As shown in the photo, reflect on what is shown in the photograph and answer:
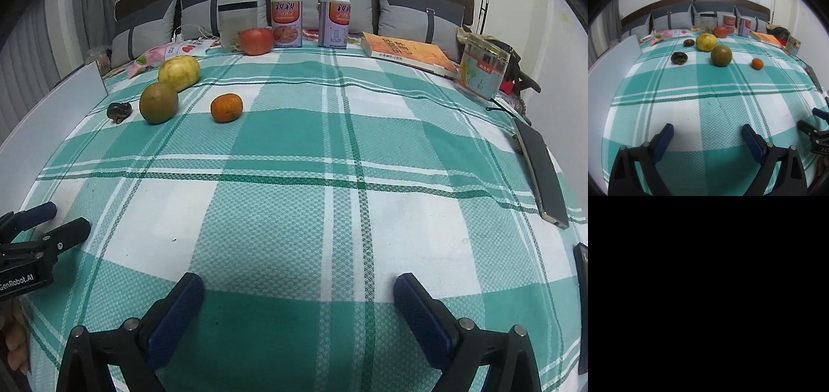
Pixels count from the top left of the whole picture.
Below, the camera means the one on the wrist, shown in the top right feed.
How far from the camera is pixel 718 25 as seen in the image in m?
0.903

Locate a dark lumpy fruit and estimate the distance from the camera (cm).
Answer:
(679, 58), 18.9 cm

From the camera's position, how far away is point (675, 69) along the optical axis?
19.2cm

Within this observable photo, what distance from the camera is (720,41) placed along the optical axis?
12.23 inches

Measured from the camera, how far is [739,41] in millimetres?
339

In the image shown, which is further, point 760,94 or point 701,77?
point 701,77

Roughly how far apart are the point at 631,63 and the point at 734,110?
1.109 feet

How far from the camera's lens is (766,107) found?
0.132m

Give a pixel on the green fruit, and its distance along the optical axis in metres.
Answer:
(721, 55), 0.172 metres

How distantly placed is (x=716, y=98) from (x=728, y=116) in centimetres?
3.4

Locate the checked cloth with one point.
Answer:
(708,105)

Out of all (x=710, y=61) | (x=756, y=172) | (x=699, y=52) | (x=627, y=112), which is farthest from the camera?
(x=699, y=52)

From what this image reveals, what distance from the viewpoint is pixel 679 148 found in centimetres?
9.8

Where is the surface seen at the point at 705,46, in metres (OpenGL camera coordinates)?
(-0.006, 0.145, -0.226)

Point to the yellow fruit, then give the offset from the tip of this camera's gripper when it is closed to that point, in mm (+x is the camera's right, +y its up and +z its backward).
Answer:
(706, 42), offset (-1, 188, -86)

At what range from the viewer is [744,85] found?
0.162 meters

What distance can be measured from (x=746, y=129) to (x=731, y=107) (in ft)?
0.145

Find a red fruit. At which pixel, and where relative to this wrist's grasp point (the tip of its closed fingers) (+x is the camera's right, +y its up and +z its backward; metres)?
(721, 32), offset (0.060, 0.325, -0.191)

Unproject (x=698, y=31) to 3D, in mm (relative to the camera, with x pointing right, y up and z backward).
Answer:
(-48, 380, -422)

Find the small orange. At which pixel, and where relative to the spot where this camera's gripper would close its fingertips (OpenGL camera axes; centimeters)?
(757, 63), offset (11.9, 11.9, -5.4)

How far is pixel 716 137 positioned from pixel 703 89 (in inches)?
3.17

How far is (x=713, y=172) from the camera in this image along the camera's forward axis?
0.081 metres

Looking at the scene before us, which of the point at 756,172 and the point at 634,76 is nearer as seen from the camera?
the point at 756,172
